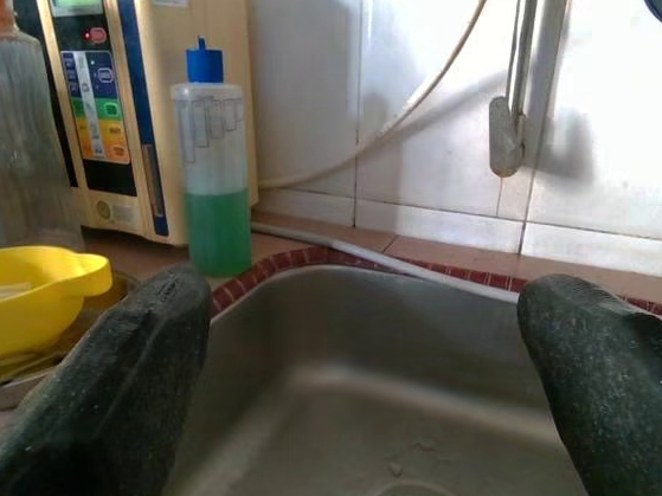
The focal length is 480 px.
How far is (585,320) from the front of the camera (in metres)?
0.080

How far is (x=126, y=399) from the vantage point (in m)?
0.060

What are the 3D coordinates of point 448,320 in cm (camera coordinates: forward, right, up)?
(45.5, 11.2, -6.9)

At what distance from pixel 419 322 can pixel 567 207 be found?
0.182 metres

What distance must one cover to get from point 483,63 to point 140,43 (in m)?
0.306

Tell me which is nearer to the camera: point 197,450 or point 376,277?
point 197,450

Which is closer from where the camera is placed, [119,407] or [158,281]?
[119,407]

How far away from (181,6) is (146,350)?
0.412 meters

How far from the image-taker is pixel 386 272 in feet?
1.537

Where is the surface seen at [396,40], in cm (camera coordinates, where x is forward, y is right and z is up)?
(47.8, 6.5, 20.7)

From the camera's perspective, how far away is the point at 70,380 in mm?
59

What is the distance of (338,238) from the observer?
1.733ft

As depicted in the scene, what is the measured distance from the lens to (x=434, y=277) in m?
0.448

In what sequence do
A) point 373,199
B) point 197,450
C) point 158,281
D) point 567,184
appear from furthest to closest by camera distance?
point 373,199 > point 567,184 > point 197,450 > point 158,281

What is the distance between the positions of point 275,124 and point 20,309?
35.2 centimetres

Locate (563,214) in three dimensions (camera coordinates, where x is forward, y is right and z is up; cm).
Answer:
(46.7, 22.8, 3.2)

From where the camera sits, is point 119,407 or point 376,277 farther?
point 376,277

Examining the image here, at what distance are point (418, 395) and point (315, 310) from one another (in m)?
0.138

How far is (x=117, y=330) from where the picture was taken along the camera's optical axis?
0.067m

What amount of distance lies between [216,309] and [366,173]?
235mm

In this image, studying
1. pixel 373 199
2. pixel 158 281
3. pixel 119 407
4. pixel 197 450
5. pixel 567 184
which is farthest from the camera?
pixel 373 199

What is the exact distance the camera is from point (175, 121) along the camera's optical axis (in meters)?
0.394

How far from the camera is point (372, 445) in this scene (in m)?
0.449
